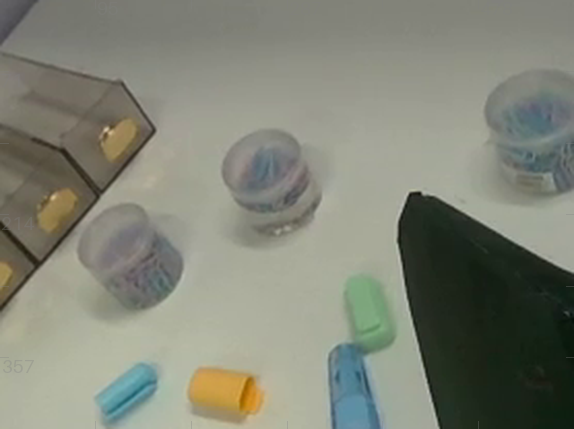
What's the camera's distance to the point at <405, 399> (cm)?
47.5 cm.

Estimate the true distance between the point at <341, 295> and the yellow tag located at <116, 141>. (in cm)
26.1 cm.

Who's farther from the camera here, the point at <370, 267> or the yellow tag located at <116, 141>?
The yellow tag located at <116, 141>.

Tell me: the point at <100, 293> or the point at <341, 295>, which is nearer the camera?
The point at <341, 295>.

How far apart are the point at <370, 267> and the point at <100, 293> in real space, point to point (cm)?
21.4 cm.

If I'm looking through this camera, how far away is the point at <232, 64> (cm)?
74.0 cm.

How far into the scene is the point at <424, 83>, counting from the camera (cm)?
62.2 cm.

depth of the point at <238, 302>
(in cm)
56.4 cm.

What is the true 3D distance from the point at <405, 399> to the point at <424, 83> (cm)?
25.1 cm.

